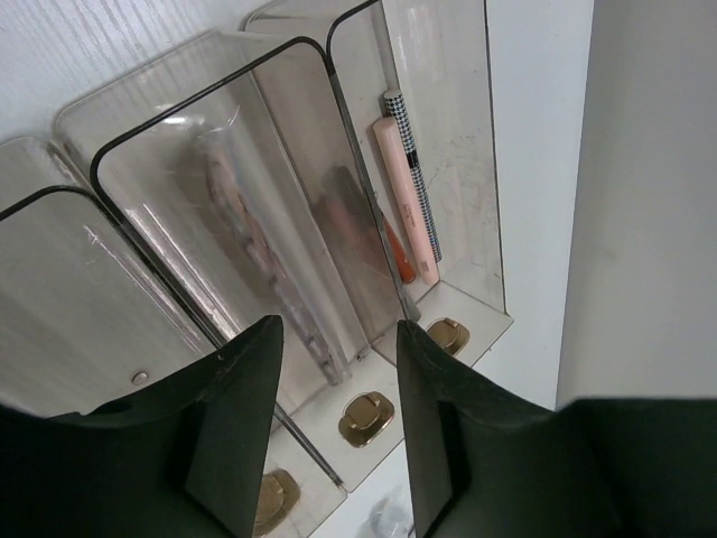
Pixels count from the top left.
Please report the distance between the lens and point 659,197. I need it in cm. Reply in plain English.
Looks like 40.2 centimetres.
Point 156,504 or point 241,48, which one's closer? Reply in plain English.
Point 156,504 sits closer.
Tell me whether point 98,355 is closer to the camera than point 694,93. Answer yes or no.
yes
How far do you reckon point 694,93 is from point 278,460, in cm? Reply in plain English.
About 40.2 centimetres apart.
